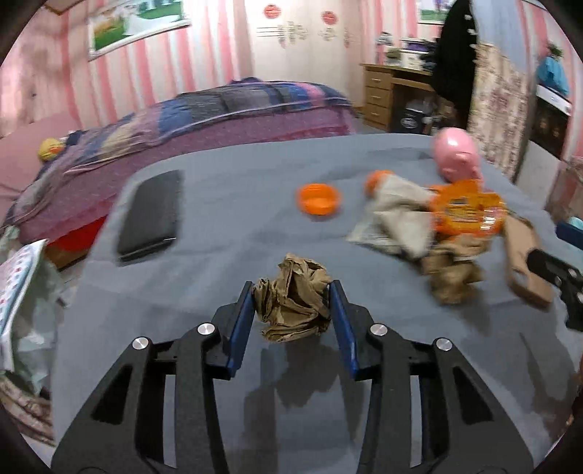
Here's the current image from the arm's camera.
Q1. How far from the camera would you say the orange cap near 319,198 is?
A1. approximately 241 millimetres

Q2. The orange cap near 319,198: how wide?
A2. approximately 48 millimetres

Q3. Can you see whether the bed near 203,109 or the black phone near 151,214 is farther from the camera?
A3. the bed

Q4. Tell me the distance from the viewpoint to the grey table near 237,233.
A4. approximately 214 millimetres

Q5. Which one is closer up, the crumpled brown paper ball near 292,296 or the orange snack wrapper near 467,214?
A5. the crumpled brown paper ball

Q6. What is the direct line distance between the beige cloth near 401,214 and the crumpled brown paper ball near 292,296?
A6. approximately 134 millimetres

